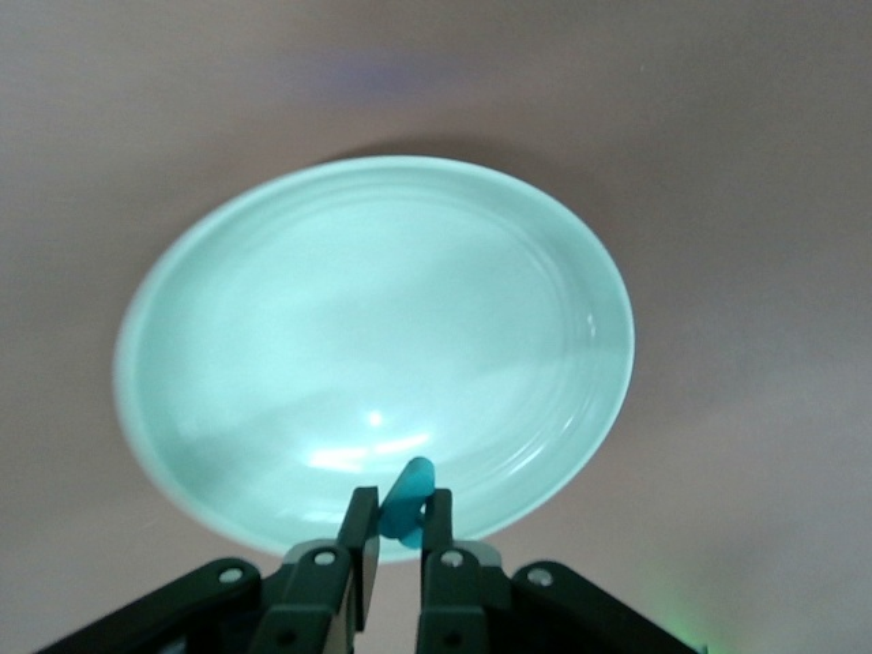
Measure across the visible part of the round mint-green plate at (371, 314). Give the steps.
True size ~ 18.8 cm
Opposite edges: (115, 370), (632, 331)
Size in the image = sqrt((632 - 115)**2 + (370 - 331)**2) = 518 px
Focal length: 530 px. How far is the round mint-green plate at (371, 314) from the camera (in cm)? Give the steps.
Distance = focal length * true size / size in the image = 530 * 18.8 / 518 = 19.2 cm
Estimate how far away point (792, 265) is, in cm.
23.4
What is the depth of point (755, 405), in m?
0.281
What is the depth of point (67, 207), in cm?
17.3
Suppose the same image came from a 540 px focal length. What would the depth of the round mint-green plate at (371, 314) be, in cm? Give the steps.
Distance = focal length * true size / size in the image = 540 * 18.8 / 518 = 19.6 cm
